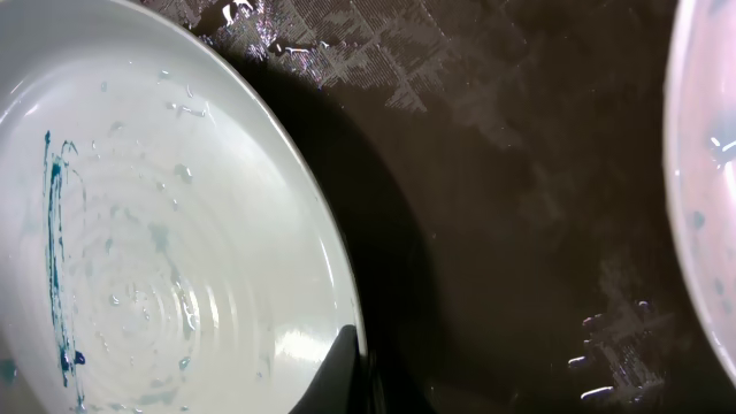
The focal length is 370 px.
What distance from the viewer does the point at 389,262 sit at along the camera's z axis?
0.095 m

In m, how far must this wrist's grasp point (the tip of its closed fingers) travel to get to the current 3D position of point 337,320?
0.009

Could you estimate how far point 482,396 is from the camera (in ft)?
0.305

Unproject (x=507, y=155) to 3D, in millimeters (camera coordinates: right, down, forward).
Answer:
(32, -11, 83)

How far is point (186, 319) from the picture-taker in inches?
4.56

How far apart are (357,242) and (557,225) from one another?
0.155 ft

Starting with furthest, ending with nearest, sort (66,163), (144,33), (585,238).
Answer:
(66,163) > (144,33) > (585,238)

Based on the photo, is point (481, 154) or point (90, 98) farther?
point (90, 98)

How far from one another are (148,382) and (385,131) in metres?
0.116

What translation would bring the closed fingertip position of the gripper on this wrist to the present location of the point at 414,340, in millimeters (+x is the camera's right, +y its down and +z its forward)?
(13, 0, 2)

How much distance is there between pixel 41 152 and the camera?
4.97 inches

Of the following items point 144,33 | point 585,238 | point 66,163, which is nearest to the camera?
point 585,238

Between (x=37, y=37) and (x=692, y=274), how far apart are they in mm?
186

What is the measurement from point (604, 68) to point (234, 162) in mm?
91

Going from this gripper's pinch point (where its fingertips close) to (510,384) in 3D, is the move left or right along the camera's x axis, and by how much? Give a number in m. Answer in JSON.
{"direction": "right", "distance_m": 0.036}

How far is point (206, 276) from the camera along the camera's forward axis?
0.111 metres

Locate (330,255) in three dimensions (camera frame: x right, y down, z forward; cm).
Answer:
(-0.9, 1.3, 9.8)

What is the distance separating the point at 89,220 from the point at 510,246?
5.14 inches

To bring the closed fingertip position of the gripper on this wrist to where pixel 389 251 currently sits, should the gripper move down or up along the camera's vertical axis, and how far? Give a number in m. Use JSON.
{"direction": "up", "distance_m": 0.023}

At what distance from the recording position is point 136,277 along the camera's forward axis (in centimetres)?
12.0

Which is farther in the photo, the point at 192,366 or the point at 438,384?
the point at 192,366

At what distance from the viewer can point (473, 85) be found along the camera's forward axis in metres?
0.083

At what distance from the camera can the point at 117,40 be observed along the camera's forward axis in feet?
0.350

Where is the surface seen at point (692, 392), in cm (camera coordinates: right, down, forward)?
(7.0, 4.0, 7.8)

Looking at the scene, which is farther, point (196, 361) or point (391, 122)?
point (196, 361)

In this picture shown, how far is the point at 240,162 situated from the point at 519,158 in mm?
71

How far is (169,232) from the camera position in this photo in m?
0.113
